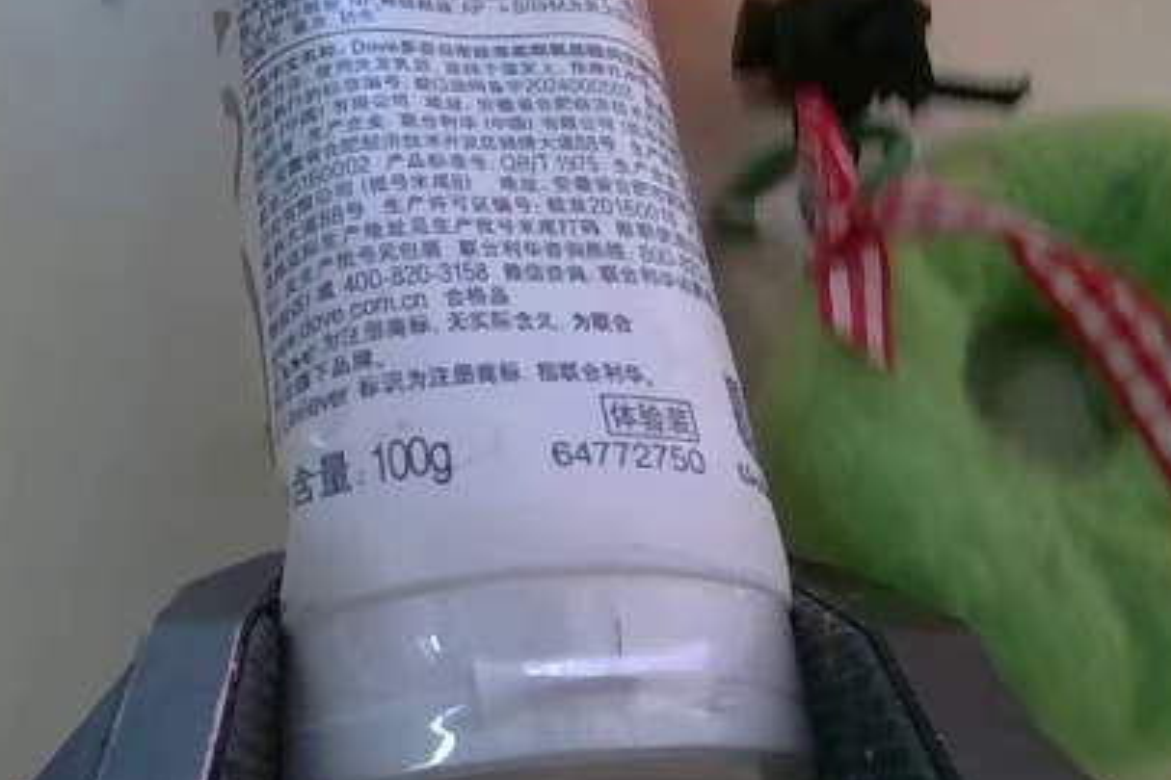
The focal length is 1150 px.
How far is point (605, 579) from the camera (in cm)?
7.5
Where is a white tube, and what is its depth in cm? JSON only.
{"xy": [466, 342], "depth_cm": 8.3}
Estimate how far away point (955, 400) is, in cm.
11.1
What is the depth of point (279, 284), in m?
0.093
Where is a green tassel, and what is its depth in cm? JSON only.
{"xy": [1079, 469], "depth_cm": 11.4}
